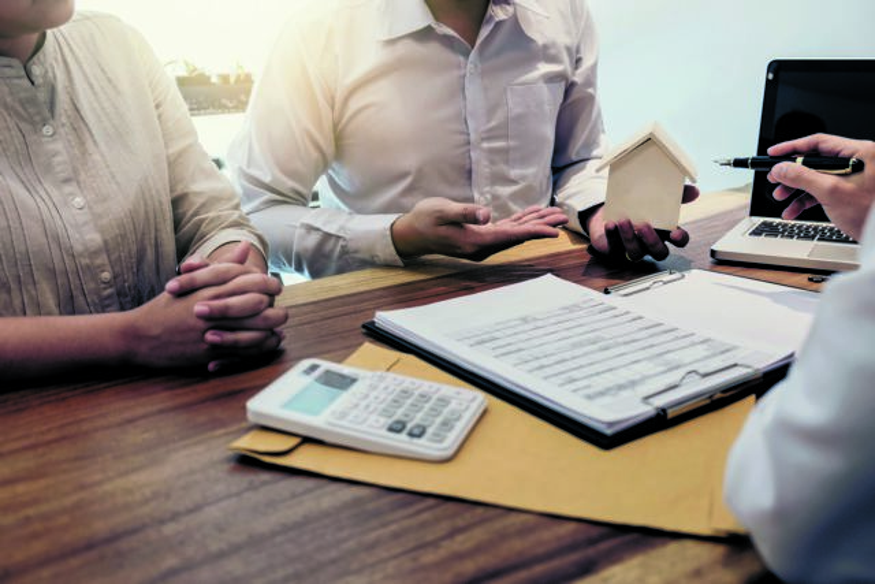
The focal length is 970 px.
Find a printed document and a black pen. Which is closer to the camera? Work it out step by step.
Printed document: at (613, 341), depth ≈ 71.3 cm
Black pen: at (803, 160), depth ≈ 89.9 cm
Compare the depths: 71.3 < 89.9
Closer: printed document
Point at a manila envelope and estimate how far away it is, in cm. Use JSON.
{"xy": [542, 462], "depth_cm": 59.3}
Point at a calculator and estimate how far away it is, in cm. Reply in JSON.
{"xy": [369, 410], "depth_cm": 62.7}
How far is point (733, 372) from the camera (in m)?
0.656
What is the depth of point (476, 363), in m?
0.688
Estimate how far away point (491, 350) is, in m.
0.709
